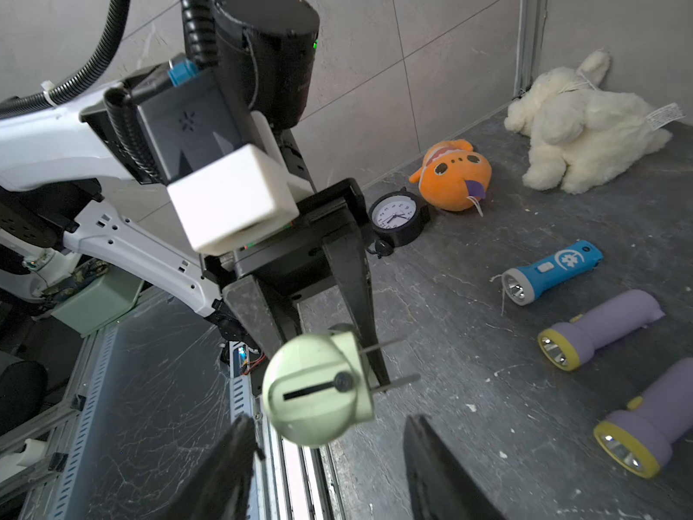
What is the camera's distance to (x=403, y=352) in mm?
440

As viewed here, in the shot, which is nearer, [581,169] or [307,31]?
[307,31]

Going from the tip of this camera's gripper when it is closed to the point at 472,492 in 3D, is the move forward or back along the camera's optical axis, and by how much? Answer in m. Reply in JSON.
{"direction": "back", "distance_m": 0.034}

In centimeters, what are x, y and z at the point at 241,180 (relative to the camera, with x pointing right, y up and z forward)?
(-3.1, 2.1, 8.2)

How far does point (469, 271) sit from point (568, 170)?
22.5 cm

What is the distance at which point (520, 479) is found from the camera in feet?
1.044

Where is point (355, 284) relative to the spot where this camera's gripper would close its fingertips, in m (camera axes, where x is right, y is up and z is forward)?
(0.008, 0.039, 0.054)

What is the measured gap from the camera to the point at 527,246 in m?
0.468

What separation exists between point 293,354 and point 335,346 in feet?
0.050

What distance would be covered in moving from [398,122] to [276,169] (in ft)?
2.279

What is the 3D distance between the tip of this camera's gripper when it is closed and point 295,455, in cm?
38.4

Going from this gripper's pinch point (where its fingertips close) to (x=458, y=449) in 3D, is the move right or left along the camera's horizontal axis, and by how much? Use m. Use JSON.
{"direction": "right", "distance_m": 0.135}

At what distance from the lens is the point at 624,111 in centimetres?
41.7

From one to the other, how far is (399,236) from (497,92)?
488 millimetres

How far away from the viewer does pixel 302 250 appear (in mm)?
160

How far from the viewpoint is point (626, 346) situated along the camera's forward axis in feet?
1.157

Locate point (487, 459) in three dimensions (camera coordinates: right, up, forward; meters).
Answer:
(0.158, -0.210, 0.336)

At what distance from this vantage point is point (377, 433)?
15.32 inches

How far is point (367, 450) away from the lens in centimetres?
38.1

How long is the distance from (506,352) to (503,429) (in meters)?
0.088

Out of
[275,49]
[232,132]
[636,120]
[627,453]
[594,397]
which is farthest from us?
[636,120]

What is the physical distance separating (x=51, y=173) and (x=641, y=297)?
0.617 metres

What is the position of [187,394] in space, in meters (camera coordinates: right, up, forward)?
(-0.301, -0.236, 0.535)

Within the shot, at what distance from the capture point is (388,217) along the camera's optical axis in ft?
1.882

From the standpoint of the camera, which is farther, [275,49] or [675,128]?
[675,128]

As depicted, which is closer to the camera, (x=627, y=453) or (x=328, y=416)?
(x=328, y=416)

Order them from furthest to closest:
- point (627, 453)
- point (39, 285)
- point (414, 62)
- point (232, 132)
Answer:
1. point (39, 285)
2. point (414, 62)
3. point (627, 453)
4. point (232, 132)
